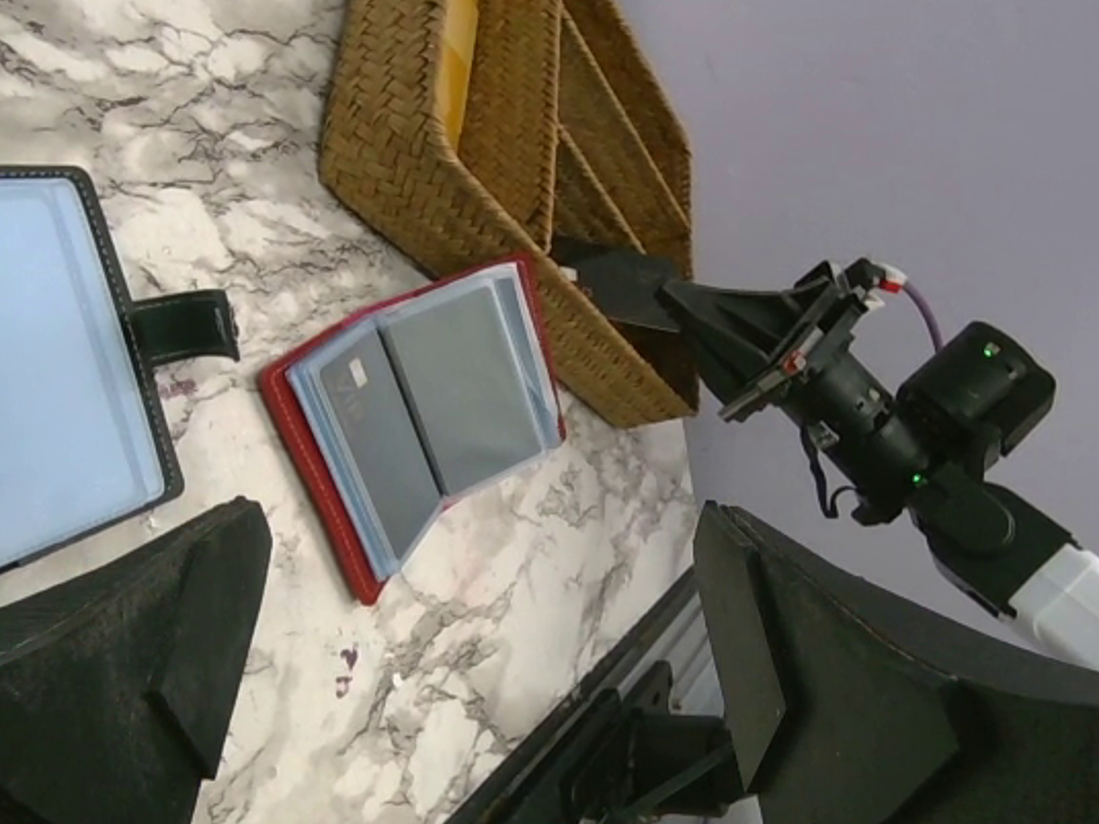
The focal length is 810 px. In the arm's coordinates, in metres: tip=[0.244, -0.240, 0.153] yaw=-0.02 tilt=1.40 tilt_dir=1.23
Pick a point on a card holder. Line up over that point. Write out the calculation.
Card holder: pixel (9, 427)
Spot straight below the gripper: (39, 576)
Offset right in the image ≈ -0.020 m
Offset up in the image ≈ 0.036 m
Image right, in the arm's axes = (cos(yaw), sin(yaw)) = (cos(-0.02), sin(-0.02)) = (1.000, -0.020)
Image up, in the arm's axes = (-sin(yaw), cos(yaw)) = (0.020, 1.000)
Move = offset right × image right + offset up × image up = -0.020 × (1.000, -0.020) + 0.036 × (0.020, 1.000) = (-0.019, 0.036) m
Target = tip + move = (0.244, -0.240) + (-0.019, 0.036) = (0.225, -0.204) m
Distance to move = √((-0.019)² + 0.036²) = 0.041 m
Already lined up (within 0.02 m)? 0.041 ≥ 0.02, so no
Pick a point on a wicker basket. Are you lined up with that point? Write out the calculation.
Wicker basket: pixel (478, 206)
Spot straight below the gripper: (39, 576)
Offset right in the image ≈ 0.125 m
Offset up in the image ≈ 0.170 m
Image right, in the arm's axes = (cos(yaw), sin(yaw)) = (cos(-0.02), sin(-0.02)) = (1.000, -0.020)
Image up, in the arm's axes = (-sin(yaw), cos(yaw)) = (0.020, 1.000)
Move = offset right × image right + offset up × image up = 0.125 × (1.000, -0.020) + 0.170 × (0.020, 1.000) = (0.128, 0.168) m
Target = tip + move = (0.244, -0.240) + (0.128, 0.168) = (0.372, -0.072) m
Distance to move = √(0.128² + 0.168²) = 0.211 m
Lined up (within 0.02 m)? 0.211 ≥ 0.02, so no
